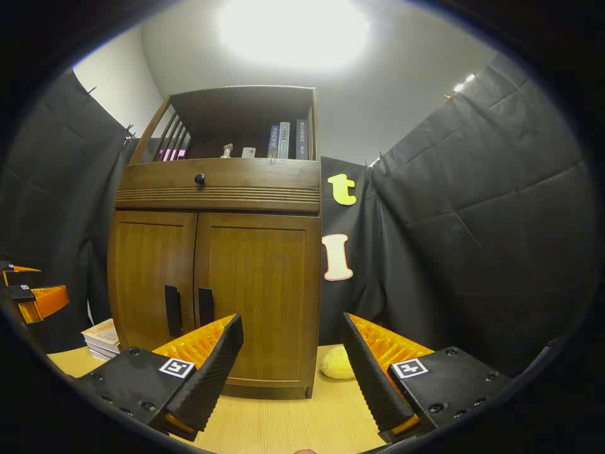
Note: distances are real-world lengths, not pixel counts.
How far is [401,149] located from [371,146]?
0.502 m

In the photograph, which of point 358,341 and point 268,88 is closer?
point 358,341

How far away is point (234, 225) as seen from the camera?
407 millimetres

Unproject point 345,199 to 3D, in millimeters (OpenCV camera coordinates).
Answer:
(306, -220, 1400)

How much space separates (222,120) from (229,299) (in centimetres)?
79.0

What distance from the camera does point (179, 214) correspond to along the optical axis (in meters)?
0.389

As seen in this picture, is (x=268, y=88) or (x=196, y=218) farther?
(x=268, y=88)

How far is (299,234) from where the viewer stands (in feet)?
1.419

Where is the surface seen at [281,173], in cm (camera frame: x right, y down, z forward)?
(-4.8, -14.1, 45.1)

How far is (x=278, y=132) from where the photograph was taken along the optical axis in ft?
2.179

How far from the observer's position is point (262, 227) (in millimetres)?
418

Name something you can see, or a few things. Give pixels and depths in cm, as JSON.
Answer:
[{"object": "cabinet", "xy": [217, 253], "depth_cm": 39.2}]

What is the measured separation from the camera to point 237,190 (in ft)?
1.366

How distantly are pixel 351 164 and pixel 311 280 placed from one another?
1.396 m

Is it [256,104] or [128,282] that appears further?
[256,104]

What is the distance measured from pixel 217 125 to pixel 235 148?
6.41 inches

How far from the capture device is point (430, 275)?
798 millimetres

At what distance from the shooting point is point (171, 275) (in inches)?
14.22
